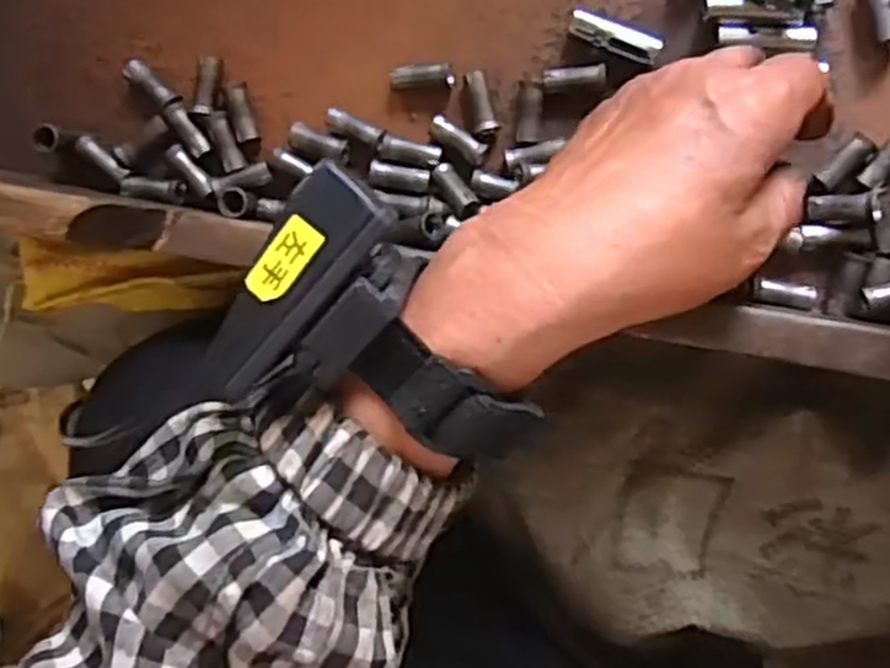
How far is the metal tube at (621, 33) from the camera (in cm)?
34.5
